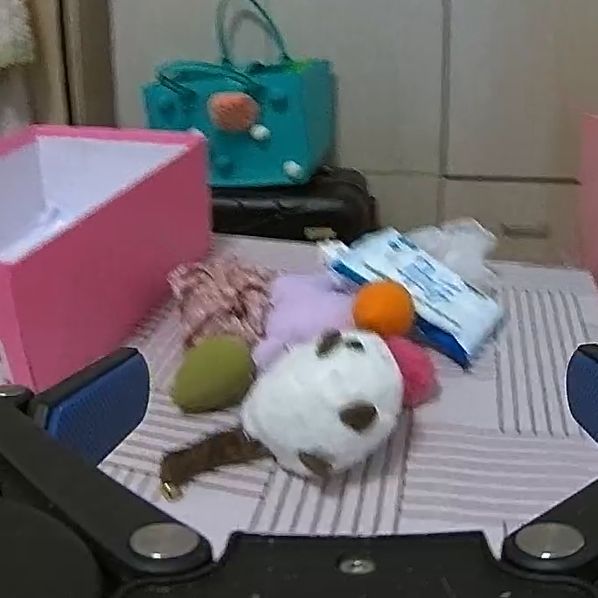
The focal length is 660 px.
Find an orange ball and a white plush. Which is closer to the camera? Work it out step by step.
Orange ball: pixel (381, 304), depth ~ 40.7 cm
White plush: pixel (309, 407), depth ~ 30.3 cm
Comparison: 30.3 < 40.7
Closer to the camera: white plush
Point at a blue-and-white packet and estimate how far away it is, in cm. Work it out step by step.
Pixel: (459, 320)
Edge pixels: (353, 244), (487, 341)
Size in pixels = sqrt((487 - 353)**2 + (341 - 244)**2) = 165 px
True size ~ 11.9 cm
Depth = focal length * true size / size in pixels = 660 * 11.9 / 165 = 47.6 cm
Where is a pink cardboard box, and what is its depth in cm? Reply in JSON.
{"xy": [22, 221], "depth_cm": 59.1}
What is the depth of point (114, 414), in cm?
11.2
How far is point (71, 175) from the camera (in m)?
0.60
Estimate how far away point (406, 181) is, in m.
1.29
